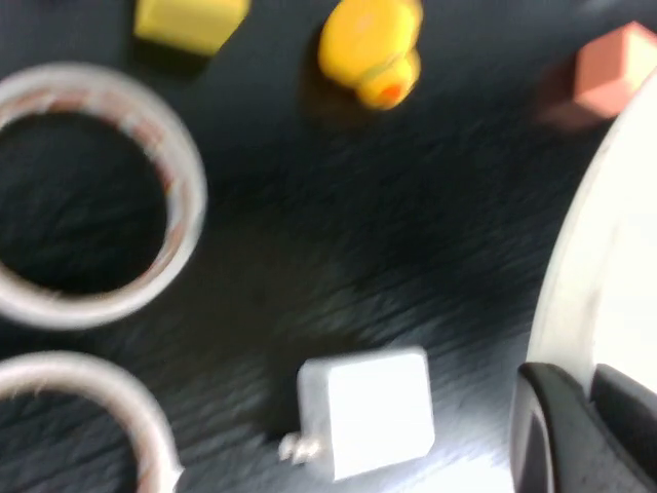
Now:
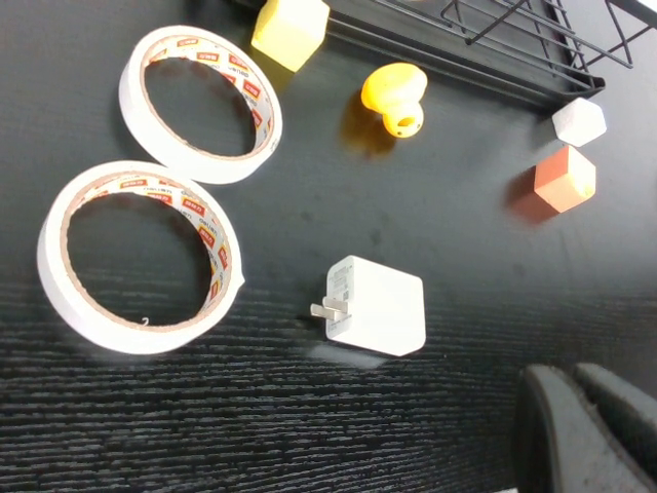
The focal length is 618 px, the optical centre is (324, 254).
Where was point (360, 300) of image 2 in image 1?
[340, 433]
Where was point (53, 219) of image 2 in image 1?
out of view
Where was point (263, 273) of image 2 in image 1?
[211, 411]
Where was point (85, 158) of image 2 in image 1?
out of view
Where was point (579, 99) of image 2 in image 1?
out of view
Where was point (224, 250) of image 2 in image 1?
[146, 432]
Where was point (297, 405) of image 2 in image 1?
out of view
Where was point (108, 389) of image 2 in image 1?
out of view
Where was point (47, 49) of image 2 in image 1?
out of view
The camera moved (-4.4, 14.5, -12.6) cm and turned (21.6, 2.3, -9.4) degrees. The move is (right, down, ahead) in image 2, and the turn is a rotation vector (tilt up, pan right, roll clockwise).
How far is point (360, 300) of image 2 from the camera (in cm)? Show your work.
In image 1: (340, 433)
Lens distortion: small
With the camera's turn undone = (340, 433) rotated by (-21.6, -2.3, 9.4) degrees = (258, 730)
Shift in y = 730 - 300 = 430 px
Pixels from centre = 730 - 254 = 476 px
Depth = (focal length × move down - pixels from centre × move ahead) / shift = (618 × 14.5 - 476 × (-12.6)) / 430 = (8961 - (-5997.6)) / 430 = 14958.6 / 430 = 34.8 cm
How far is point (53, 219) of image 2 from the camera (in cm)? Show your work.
In image 1: out of view, so can't triangulate
Depth ≈ 27.9 cm
